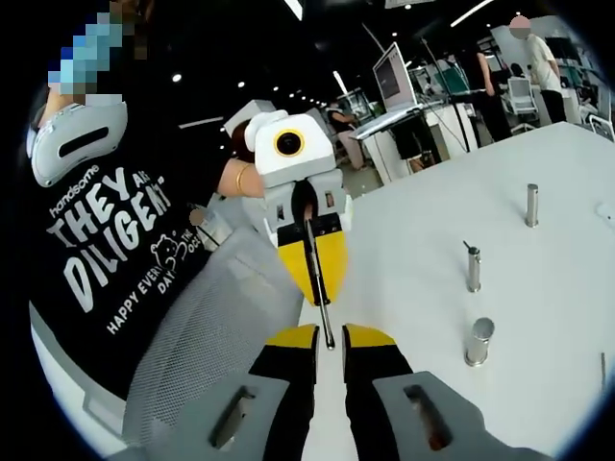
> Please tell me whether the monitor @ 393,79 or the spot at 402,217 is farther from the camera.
monitor @ 393,79
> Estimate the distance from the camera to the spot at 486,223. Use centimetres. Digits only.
25.1
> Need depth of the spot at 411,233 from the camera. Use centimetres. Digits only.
34.2
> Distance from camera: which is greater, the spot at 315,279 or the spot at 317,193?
spot at 317,193
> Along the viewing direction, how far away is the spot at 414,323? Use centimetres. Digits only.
20.6
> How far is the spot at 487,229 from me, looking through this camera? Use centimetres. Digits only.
24.2
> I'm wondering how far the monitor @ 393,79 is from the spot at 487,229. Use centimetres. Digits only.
67.7
